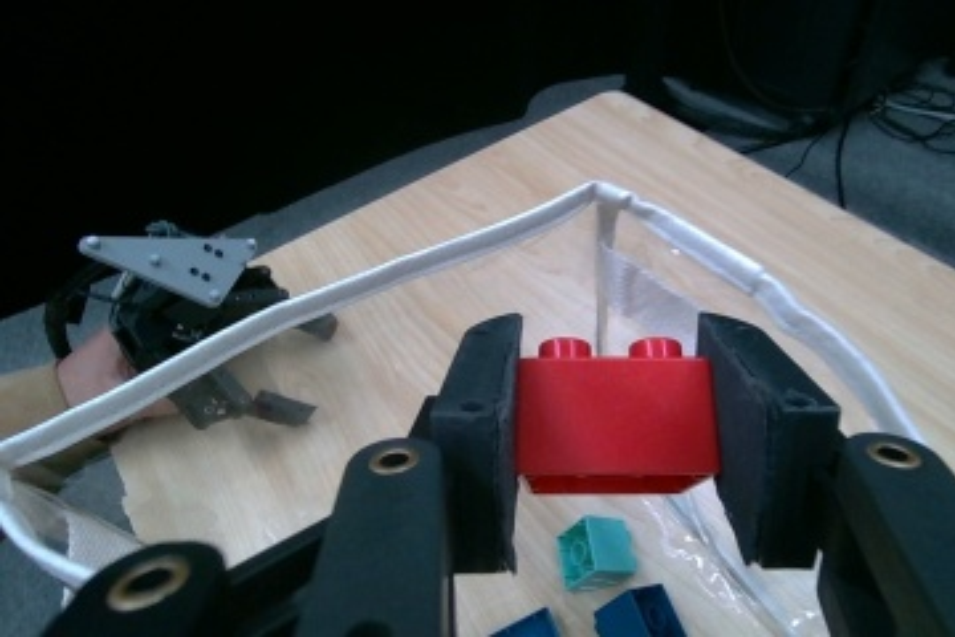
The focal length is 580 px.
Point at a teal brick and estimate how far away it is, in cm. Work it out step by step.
Pixel: (595, 553)
Edge pixels: (557, 560), (632, 543)
Apparent span = sqrt((632 - 557)^2 + (560 - 543)^2) = 77 px
Physical span: about 4.5 cm
Distance from the camera = focal length * physical span / apparent span = 580 * 4.5 / 77 = 33.9 cm
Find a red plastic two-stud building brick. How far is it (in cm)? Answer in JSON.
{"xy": [616, 423], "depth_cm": 9.2}
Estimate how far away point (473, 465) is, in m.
0.072
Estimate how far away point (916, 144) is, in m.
1.661
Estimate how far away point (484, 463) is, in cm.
7.2
